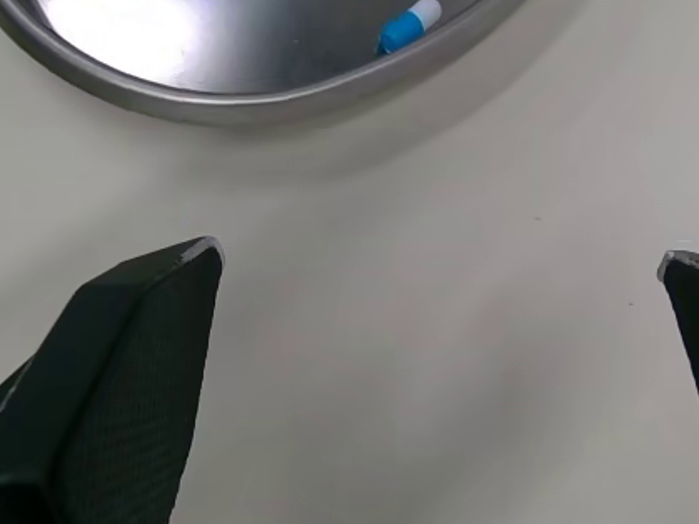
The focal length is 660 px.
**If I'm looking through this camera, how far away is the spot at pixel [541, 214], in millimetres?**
The spot at pixel [541, 214] sits about 157 mm away.

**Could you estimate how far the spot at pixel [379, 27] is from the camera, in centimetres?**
Roughly 16.6 cm.

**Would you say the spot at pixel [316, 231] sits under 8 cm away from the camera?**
No.

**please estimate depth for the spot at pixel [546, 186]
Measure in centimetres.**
Looks like 15.9 cm.

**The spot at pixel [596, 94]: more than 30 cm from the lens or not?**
No.

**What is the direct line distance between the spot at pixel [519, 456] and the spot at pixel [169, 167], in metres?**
Close to 0.102 m.

